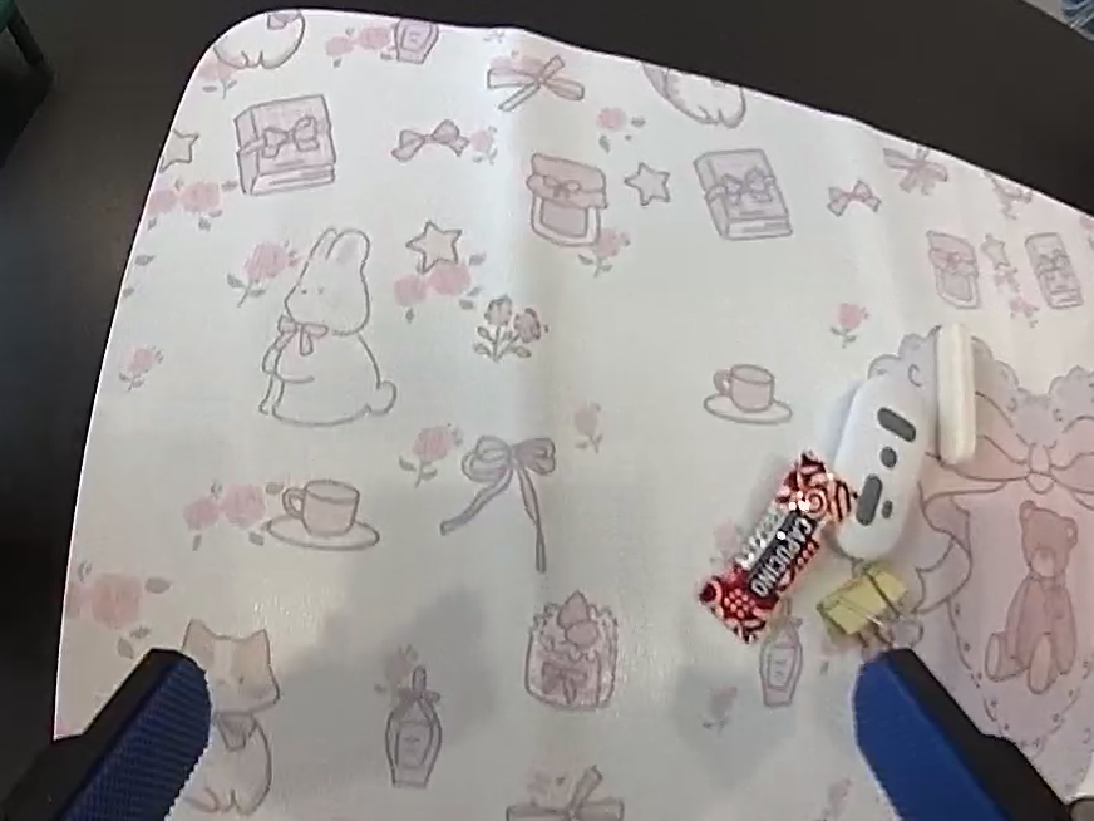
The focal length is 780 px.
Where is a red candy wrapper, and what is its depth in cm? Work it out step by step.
Pixel: (811, 497)
Endpoints: (722, 622), (832, 474)
Size in the image = √((832 - 722)² + (622 - 474)²) = 184 px
True size ≈ 6.5 cm
Depth = focal length × true size / size in the image = 780 × 6.5 / 184 = 27.6 cm
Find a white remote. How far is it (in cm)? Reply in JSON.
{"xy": [887, 434], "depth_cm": 27.0}
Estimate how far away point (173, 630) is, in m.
0.22
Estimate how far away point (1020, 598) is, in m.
0.29
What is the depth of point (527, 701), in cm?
24.0
